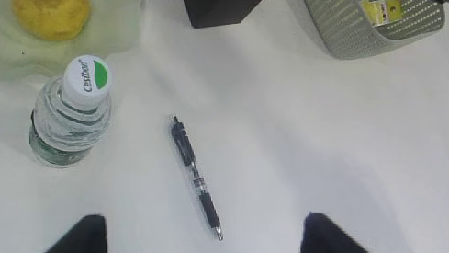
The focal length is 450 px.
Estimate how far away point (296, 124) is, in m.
0.59
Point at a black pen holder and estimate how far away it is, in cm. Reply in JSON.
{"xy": [218, 0], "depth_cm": 51.2}
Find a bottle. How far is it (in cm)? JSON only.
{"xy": [71, 114], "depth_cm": 33.2}
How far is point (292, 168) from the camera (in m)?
0.57
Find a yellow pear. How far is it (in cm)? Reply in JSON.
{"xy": [50, 5], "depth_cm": 43.8}
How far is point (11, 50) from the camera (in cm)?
47.0
